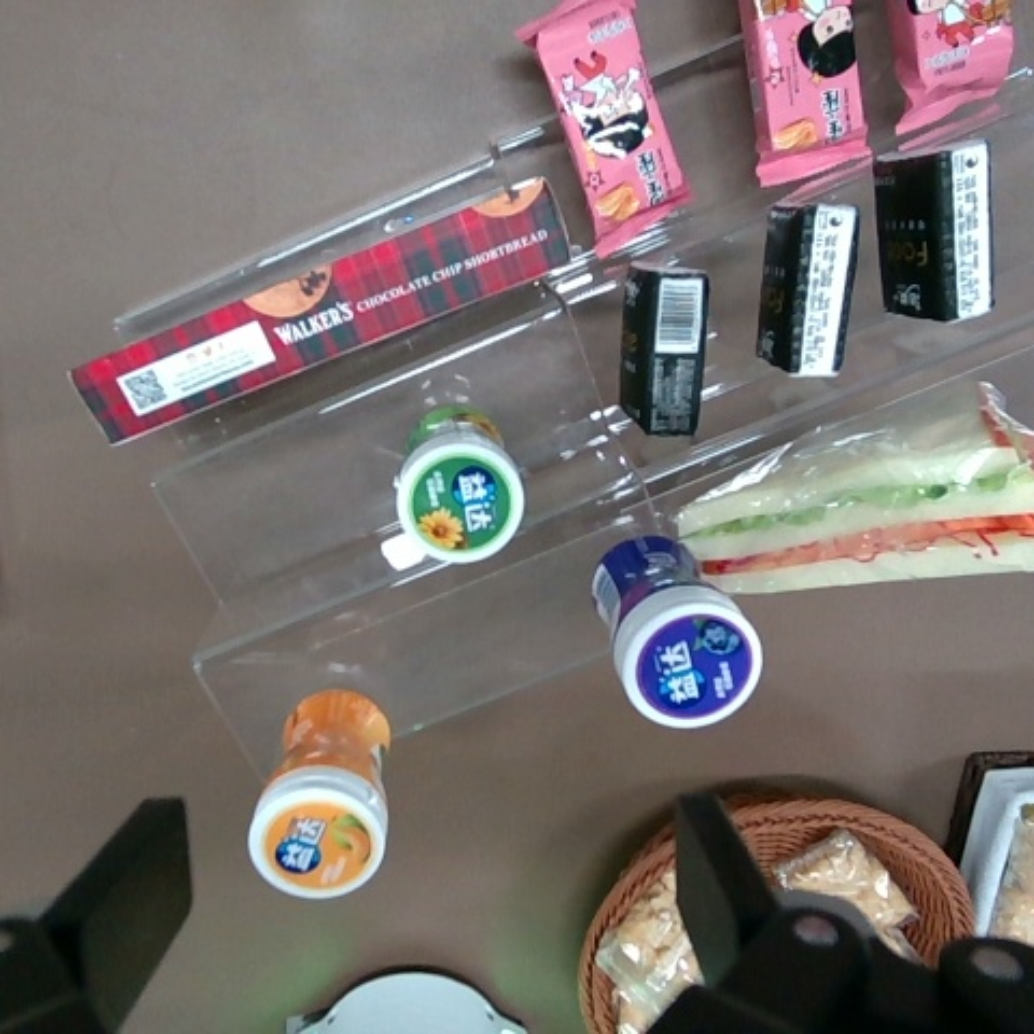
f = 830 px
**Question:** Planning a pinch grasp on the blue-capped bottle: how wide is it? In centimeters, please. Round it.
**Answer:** 5 centimeters

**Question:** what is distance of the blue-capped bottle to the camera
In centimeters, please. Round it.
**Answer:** 31 centimeters

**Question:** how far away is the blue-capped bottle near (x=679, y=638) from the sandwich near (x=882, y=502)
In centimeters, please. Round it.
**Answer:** 9 centimeters

